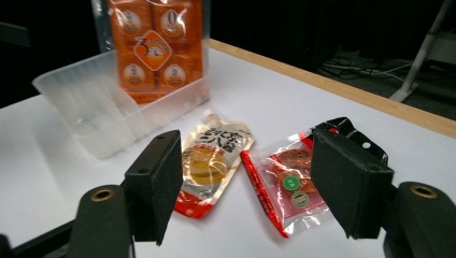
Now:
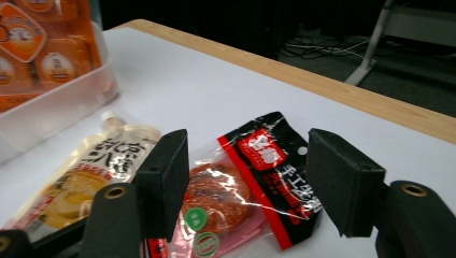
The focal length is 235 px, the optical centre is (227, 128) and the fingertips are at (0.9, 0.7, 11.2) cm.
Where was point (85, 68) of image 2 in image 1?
[193, 76]
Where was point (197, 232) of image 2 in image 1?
[293, 191]
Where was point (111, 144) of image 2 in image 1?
[216, 132]
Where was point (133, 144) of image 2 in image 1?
[233, 133]
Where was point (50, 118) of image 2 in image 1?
[166, 112]
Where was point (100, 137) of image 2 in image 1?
[204, 127]
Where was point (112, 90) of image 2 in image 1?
[206, 94]
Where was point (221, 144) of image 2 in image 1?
[300, 137]
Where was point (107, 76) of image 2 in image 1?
[206, 83]
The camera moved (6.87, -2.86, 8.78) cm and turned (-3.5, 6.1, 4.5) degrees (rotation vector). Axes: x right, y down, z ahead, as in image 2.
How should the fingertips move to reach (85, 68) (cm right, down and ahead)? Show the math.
Same point in image 1: (193, 76)
Lens distortion: small
Corrected for the turn = (193, 76) rotated by (3.5, -6.1, -4.5) degrees = (161, 63)
Disparity in x = 161 - 85 = 76 px
Pixels from centre = 161 - 227 = -66 px
Depth = (focal length * move right - pixels from centre * move ahead) / disparity = (235 * 6.87 - (-66) * 8.78) / 76 = (1614.45 - (-579.48)) / 76 = 2193.93 / 76 = 28.9 cm
Right of the camera: about -17.7 cm
Down from the camera: about -7.5 cm
From the fingertips = (right, down, depth) - fingertips = (-17.7, -7.5, 28.9) - (0.9, 0.7, 11.2) = (-18.6, -8.2, 17.7) cm
Between the fingers? no
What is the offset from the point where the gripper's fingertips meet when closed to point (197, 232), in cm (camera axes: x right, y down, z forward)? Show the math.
Same point in image 1: (293, 191)
Lens distortion: small
Corrected for the turn = (293, 191) rotated by (3.5, -6.1, -4.5) degrees = (270, 170)
Disparity in x = 270 - 197 = 73 px
Pixels from centre = 270 - 227 = 43 px
Depth = (focal length * move right - pixels from centre * move ahead) / disparity = (235 * 6.87 - 43 * 8.78) / 73 = (1614.45 - 377.54) / 73 = 1236.91 / 73 = 16.9 cm
Right of the camera = (x - centre x) * depth / focal length = (197 - 227) * 16.9 / 235 = -2.2 cm
Down from the camera = (y - centre y) * depth / focal length = (232 - 128) * 16.9 / 235 = 7.5 cm
From the fingertips = (right, down, depth) - fingertips = (-2.2, 7.5, 16.9) - (0.9, 0.7, 11.2) = (-3.1, 6.8, 5.7) cm
Between the fingers? no
